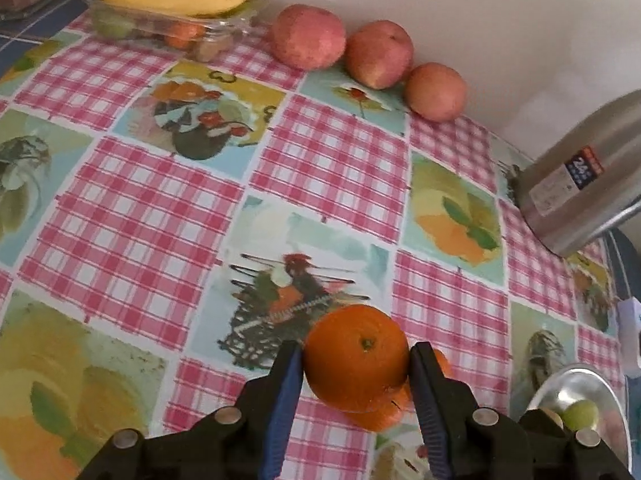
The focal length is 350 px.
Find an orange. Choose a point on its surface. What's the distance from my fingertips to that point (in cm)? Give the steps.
Where the fingertips would meet: at (351, 348), depth ≈ 13.1 cm
Orange: at (356, 351), depth ≈ 11.4 cm
Forward = object depth − fingertip depth = 11.4 − 13.1 = -1.7 cm
Right of the fingertips ≈ 0.2 cm
Down from the fingertips ≈ -0.4 cm
Total distance = √(forward² + right² + down²) = √((-1.7)² + 0.2² + (-0.4)²) = 1.8 cm
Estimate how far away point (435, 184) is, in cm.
32.5
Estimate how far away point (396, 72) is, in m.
0.339
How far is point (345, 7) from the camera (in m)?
0.330
